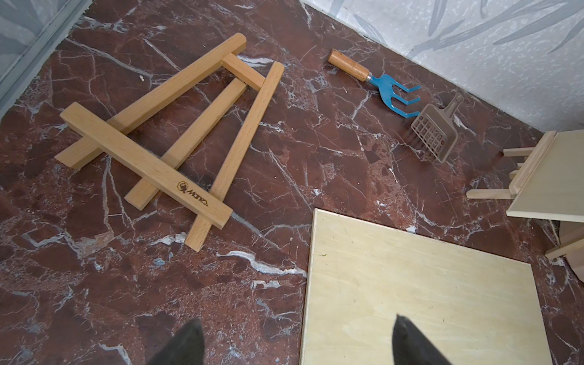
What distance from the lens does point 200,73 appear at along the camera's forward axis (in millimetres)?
349

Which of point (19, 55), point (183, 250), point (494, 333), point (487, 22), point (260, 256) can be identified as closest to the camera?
point (183, 250)

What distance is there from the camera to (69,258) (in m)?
0.26

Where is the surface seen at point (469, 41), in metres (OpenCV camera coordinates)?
(0.381, -0.283, 0.546)

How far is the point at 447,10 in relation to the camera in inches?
19.91

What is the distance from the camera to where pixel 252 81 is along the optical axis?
369mm

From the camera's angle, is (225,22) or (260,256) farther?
(225,22)

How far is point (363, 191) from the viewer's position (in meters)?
0.41

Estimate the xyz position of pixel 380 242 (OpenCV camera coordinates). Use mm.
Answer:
(134, 85, 382)

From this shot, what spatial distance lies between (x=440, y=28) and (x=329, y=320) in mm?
579

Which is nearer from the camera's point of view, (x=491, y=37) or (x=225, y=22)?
(x=225, y=22)

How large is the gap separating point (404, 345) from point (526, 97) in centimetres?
81.2

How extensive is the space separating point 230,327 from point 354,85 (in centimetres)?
42.0

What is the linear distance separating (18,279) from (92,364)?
10.1 cm

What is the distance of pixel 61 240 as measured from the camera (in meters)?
0.26

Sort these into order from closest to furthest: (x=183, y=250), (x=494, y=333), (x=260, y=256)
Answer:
(x=183, y=250)
(x=260, y=256)
(x=494, y=333)

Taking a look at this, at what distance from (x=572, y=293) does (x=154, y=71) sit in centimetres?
84.2

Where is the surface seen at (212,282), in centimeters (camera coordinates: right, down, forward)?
(-9.1, 10.9, 29.6)

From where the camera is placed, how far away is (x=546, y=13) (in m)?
0.48

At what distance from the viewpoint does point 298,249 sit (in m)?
0.34

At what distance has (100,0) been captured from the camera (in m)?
0.36

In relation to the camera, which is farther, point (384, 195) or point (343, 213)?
point (384, 195)

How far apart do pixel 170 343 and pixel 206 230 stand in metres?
0.21
